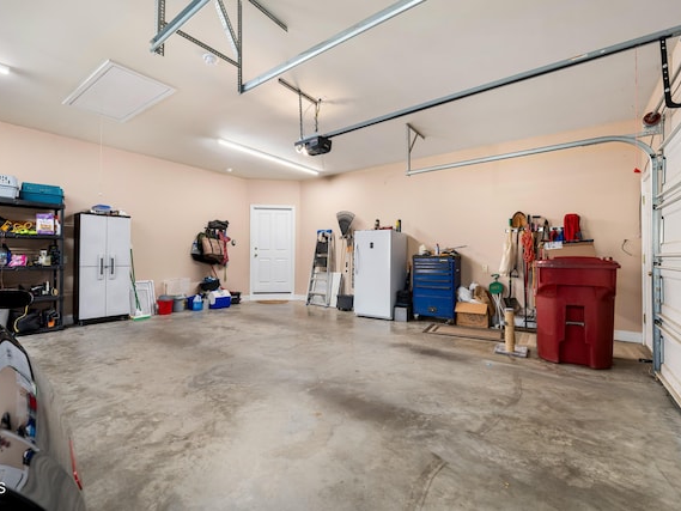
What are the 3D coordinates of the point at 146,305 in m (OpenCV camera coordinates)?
(-3.65, 0.95, 5.71)

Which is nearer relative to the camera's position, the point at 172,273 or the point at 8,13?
the point at 8,13

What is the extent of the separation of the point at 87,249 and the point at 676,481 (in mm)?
6612

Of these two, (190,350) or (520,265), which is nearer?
(190,350)

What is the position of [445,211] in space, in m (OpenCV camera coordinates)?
(1.91, -0.81, 5.82)

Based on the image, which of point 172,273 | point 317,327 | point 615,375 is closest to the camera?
point 615,375

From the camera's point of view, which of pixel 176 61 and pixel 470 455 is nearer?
pixel 470 455

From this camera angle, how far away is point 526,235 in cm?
491

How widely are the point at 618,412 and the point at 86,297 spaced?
21.3ft

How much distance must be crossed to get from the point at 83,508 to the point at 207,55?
10.6 feet

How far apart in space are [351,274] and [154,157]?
4.64m

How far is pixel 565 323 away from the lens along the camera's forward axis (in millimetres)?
3328

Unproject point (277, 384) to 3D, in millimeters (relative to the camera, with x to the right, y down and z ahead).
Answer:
(-560, 1129, 2707)

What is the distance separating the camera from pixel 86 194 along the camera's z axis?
5.12 meters

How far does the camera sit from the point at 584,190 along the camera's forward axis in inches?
184

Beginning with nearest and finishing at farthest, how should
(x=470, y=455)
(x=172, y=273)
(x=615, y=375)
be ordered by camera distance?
(x=470, y=455), (x=615, y=375), (x=172, y=273)

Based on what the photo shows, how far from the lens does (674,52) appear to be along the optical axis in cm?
300

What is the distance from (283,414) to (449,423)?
3.77 ft

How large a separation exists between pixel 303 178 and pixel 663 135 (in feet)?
20.1

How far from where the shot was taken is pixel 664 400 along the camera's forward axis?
8.50ft

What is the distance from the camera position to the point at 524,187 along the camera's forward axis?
511cm

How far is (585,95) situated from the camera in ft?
12.3

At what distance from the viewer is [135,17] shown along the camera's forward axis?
2467 millimetres
